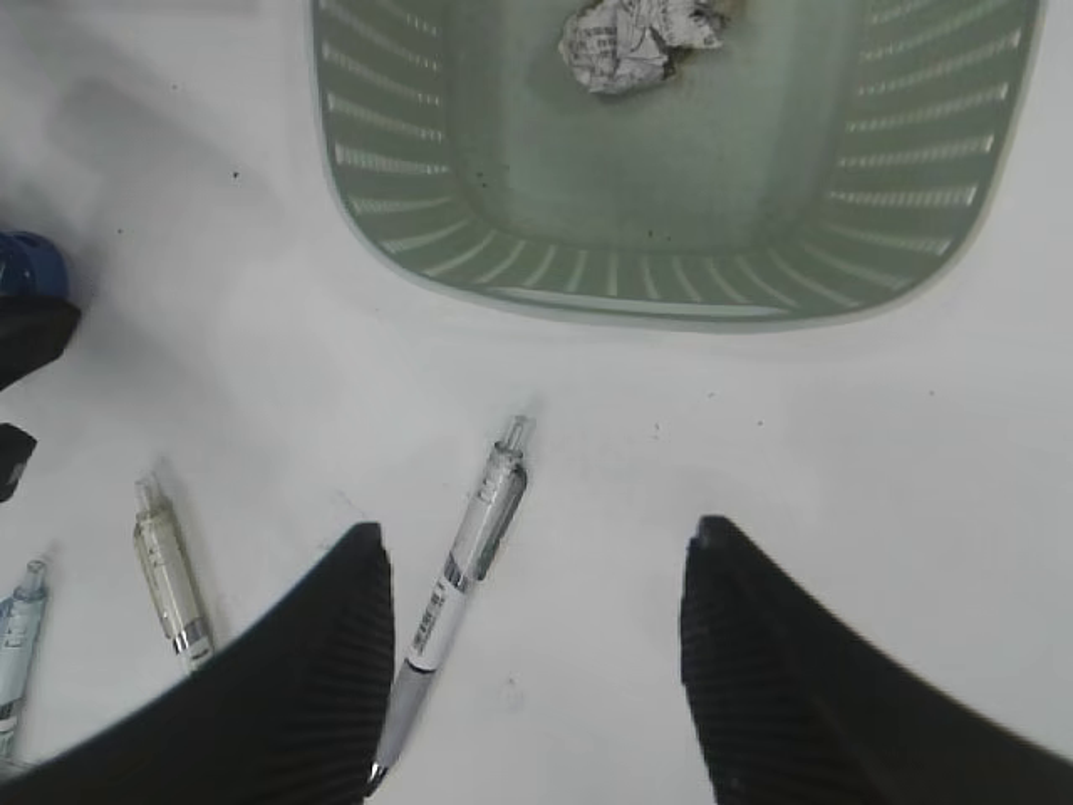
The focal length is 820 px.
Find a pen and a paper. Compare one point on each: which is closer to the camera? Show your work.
Pen: pixel (158, 537), depth ≈ 29.1 cm
Paper: pixel (621, 46), depth ≈ 24.2 cm
Compare the depths: 24.2 < 29.1
Closer: paper
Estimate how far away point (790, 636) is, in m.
0.085
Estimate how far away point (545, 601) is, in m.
0.292
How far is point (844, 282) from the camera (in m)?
0.202
